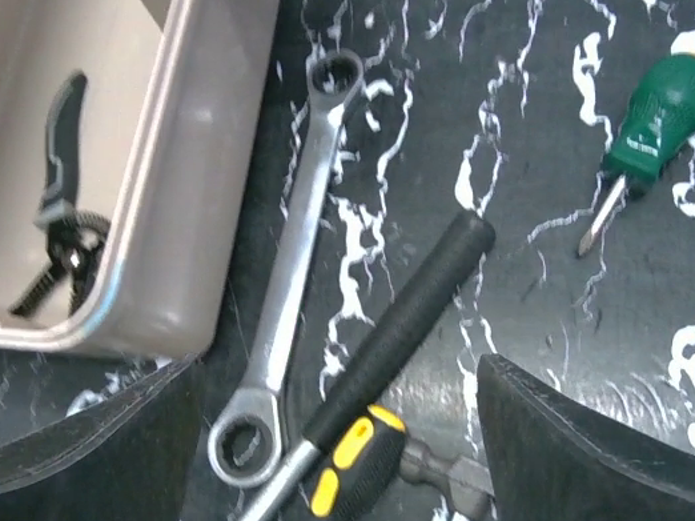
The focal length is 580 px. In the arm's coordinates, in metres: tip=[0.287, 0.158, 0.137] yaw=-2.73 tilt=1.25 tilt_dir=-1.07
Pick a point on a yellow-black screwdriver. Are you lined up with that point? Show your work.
Yellow-black screwdriver: pixel (353, 480)
Where the gripper would land if it went straight down: (402, 422)
Error right in the picture ≈ -0.020 m
Error up in the picture ≈ -0.023 m
Picture right, in the arm's axes = (cos(yaw), sin(yaw)) = (cos(-2.73), sin(-2.73)) = (-0.916, -0.400)
Picture up, in the arm's axes = (-sin(yaw), cos(yaw)) = (0.400, -0.916)
Move = error right × picture right + error up × picture up = -0.020 × (-0.916, -0.400) + (-0.023) × (0.400, -0.916) = (0.009, 0.029) m
Target = tip + move = (0.287, 0.158) + (0.009, 0.029) = (0.296, 0.187) m
Length of the move = √(0.009² + 0.029²) = 0.030 m
Lined up (within 0.02 m)? 0.030 ≥ 0.02, so no
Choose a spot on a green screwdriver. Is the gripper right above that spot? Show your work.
Green screwdriver: pixel (653, 120)
Where the gripper would land if it went straight down: (402, 422)
Error right in the picture ≈ 0.117 m
Error up in the picture ≈ 0.121 m
Picture right, in the arm's axes = (cos(yaw), sin(yaw)) = (cos(-2.73), sin(-2.73)) = (-0.916, -0.400)
Picture up, in the arm's axes = (-sin(yaw), cos(yaw)) = (0.400, -0.916)
Move = error right × picture right + error up × picture up = 0.117 × (-0.916, -0.400) + 0.121 × (0.400, -0.916) = (-0.059, -0.158) m
Target = tip + move = (0.287, 0.158) + (-0.059, -0.158) = (0.228, 0.000) m
Length of the move = √((-0.059)² + (-0.158)²) = 0.169 m
Lined up (within 0.02 m)? 0.169 ≥ 0.02, so no
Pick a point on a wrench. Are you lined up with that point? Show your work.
Wrench: pixel (293, 275)
Where the gripper would land if it went straight down: (402, 422)
Error right in the picture ≈ -0.052 m
Error up in the picture ≈ 0.075 m
Picture right, in the arm's axes = (cos(yaw), sin(yaw)) = (cos(-2.73), sin(-2.73)) = (-0.916, -0.400)
Picture up, in the arm's axes = (-sin(yaw), cos(yaw)) = (0.400, -0.916)
Move = error right × picture right + error up × picture up = -0.052 × (-0.916, -0.400) + 0.075 × (0.400, -0.916) = (0.078, -0.048) m
Target = tip + move = (0.287, 0.158) + (0.078, -0.048) = (0.365, 0.110) m
Length of the move = √(0.078² + (-0.048)²) = 0.092 m
Lined up (within 0.02 m)? 0.092 ≥ 0.02, so no
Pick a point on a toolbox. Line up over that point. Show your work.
Toolbox: pixel (168, 195)
Where the gripper would land if it went straight down: (402, 422)
Error right in the picture ≈ -0.076 m
Error up in the picture ≈ 0.080 m
Picture right, in the arm's axes = (cos(yaw), sin(yaw)) = (cos(-2.73), sin(-2.73)) = (-0.916, -0.400)
Picture up, in the arm's axes = (-sin(yaw), cos(yaw)) = (0.400, -0.916)
Move = error right × picture right + error up × picture up = -0.076 × (-0.916, -0.400) + 0.080 × (0.400, -0.916) = (0.102, -0.043) m
Target = tip + move = (0.287, 0.158) + (0.102, -0.043) = (0.389, 0.115) m
Length of the move = √(0.102² + (-0.043)²) = 0.111 m
Lined up to begin with (within 0.02 m)? 0.111 ≥ 0.02, so no
